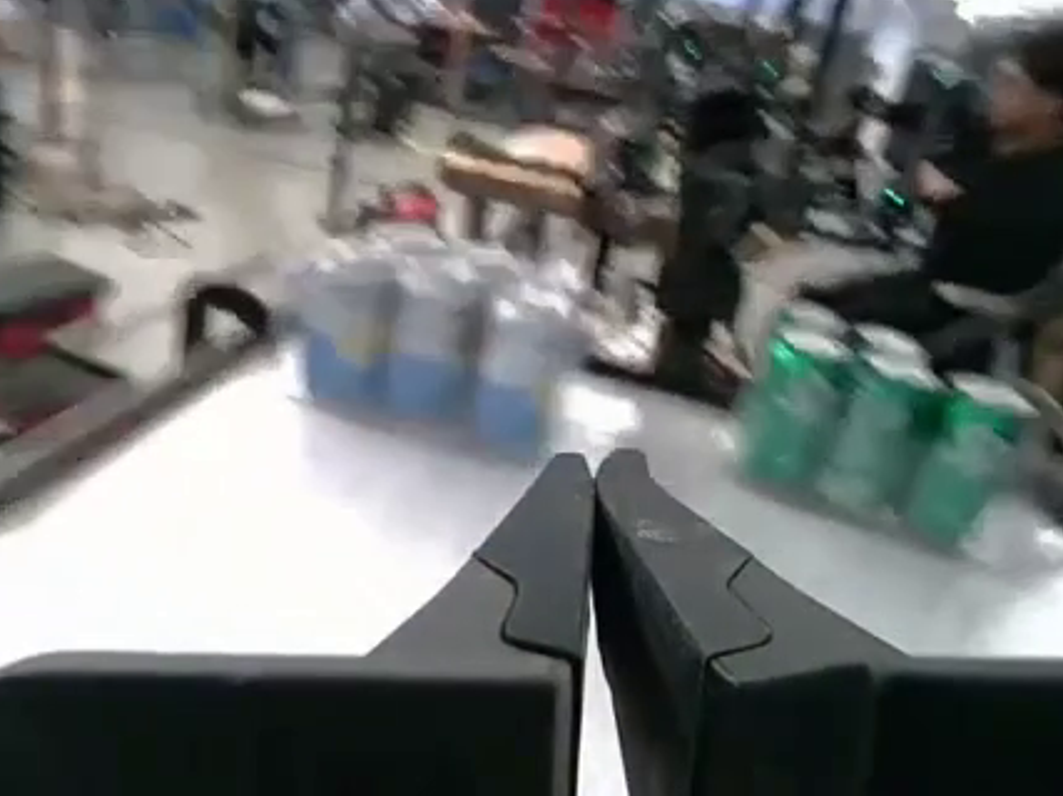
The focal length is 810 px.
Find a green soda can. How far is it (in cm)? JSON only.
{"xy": [795, 401], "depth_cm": 62.8}
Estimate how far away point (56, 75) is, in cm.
407.4
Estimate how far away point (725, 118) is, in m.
0.601
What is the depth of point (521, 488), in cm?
59.8
